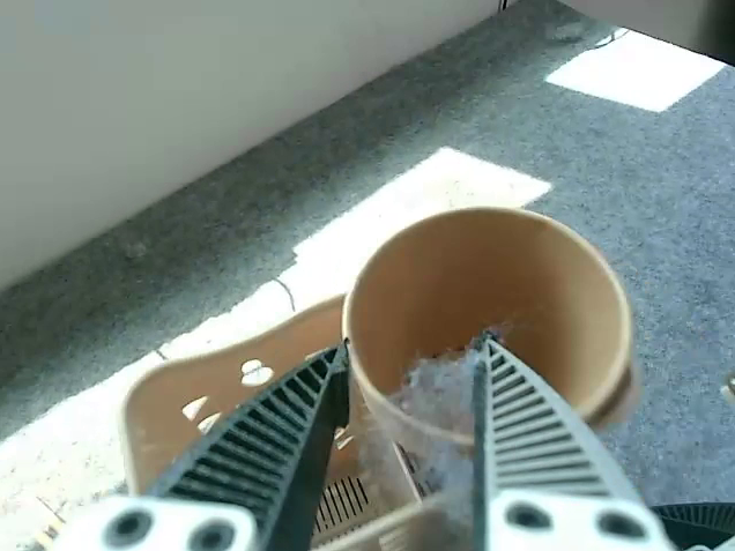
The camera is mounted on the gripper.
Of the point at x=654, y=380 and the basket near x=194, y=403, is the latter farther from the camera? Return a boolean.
false
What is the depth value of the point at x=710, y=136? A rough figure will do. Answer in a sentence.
Measured from the camera, the point at x=710, y=136 is 18 in away.
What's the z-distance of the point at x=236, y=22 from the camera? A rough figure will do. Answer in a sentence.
Along the camera's viewing axis, the point at x=236, y=22 is 16 in out.
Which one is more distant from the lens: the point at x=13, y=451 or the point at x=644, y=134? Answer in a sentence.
Between the point at x=13, y=451 and the point at x=644, y=134, the more distant from the lens is the point at x=644, y=134.
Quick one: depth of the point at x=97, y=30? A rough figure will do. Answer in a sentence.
From where the picture was taken, the point at x=97, y=30 is about 14 in away.
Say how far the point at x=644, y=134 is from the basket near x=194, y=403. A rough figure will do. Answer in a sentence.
The Euclidean distance from the point at x=644, y=134 to the basket near x=194, y=403 measures 17 in.
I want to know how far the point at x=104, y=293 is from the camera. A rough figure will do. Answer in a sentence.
The point at x=104, y=293 has a depth from the camera of 16 in.
